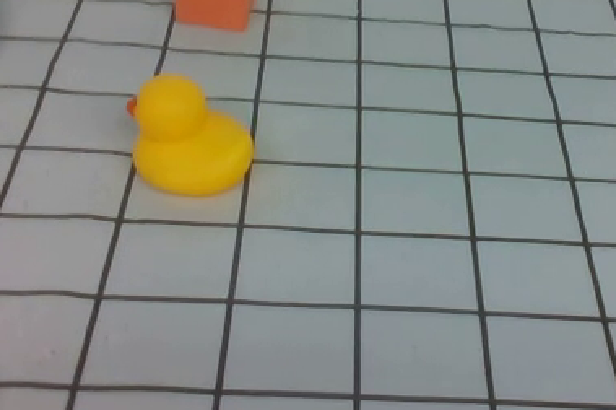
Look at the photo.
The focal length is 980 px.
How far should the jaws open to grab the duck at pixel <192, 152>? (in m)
0.051 meters

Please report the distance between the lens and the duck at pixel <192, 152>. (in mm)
385 millimeters

